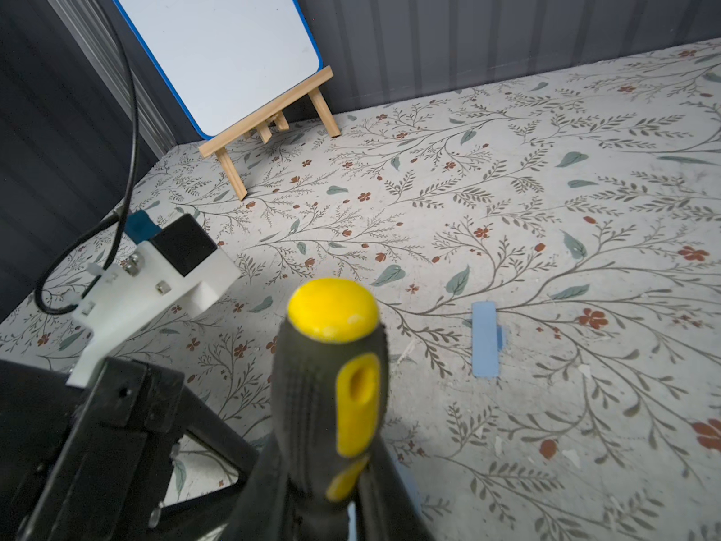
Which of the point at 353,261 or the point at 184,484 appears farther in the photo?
the point at 353,261

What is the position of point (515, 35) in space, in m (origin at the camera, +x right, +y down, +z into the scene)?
(0.232, -0.333, 0.482)

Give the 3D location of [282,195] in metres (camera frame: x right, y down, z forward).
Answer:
(-0.121, -0.107, 0.449)

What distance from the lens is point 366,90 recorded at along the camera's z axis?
0.579 meters

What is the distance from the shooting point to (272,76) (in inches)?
16.72

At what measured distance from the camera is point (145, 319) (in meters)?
0.131

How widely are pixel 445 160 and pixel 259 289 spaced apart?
0.281 metres

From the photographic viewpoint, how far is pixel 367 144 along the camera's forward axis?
0.484 metres

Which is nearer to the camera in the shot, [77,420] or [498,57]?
[77,420]

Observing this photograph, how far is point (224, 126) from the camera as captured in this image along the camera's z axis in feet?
1.331

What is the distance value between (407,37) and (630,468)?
56.6 centimetres

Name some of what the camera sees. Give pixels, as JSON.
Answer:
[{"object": "black-and-yellow screwdriver", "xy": [331, 389]}]

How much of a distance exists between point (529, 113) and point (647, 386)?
0.345 metres

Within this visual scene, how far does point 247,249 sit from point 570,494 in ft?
1.189

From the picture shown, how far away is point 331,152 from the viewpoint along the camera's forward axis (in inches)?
19.51

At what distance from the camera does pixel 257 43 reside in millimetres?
408

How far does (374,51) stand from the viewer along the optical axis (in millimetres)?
528

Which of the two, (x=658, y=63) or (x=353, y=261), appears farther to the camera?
(x=658, y=63)
